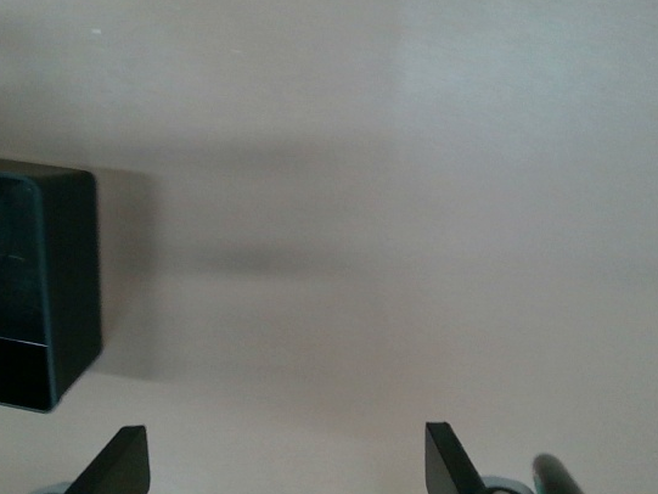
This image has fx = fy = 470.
In this image, is the surface at (657,38) over 20 centimetres away from the camera? Return a boolean.
=> true
What's the distance from my viewpoint to the surface at (69,297)? Use a full sentence.
=> In camera coordinates, the surface at (69,297) has a depth of 44.9 centimetres.
What's the camera depth reading for the surface at (595,219)? Use a full sentence.
=> The range from the camera to the surface at (595,219) is 43.3 centimetres.
Which of the surface at (459,187) or the surface at (196,308) is the shorter distance from the camera? Use a full sentence.
=> In the depth comparison of the surface at (459,187) and the surface at (196,308), the closer one is the surface at (459,187).
How far is the surface at (196,308) from the surface at (595,219)? Use a full sentence.
=> The surface at (196,308) and the surface at (595,219) sit about 40.6 centimetres from each other.
